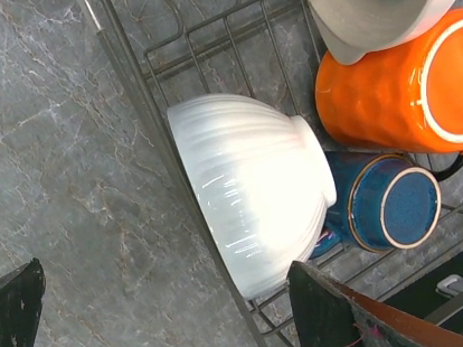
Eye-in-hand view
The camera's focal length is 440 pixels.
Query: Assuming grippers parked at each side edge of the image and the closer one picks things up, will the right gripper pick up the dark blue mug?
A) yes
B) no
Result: A
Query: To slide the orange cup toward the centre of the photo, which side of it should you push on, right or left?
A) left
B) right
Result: B
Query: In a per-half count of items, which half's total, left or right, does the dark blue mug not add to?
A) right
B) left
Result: B
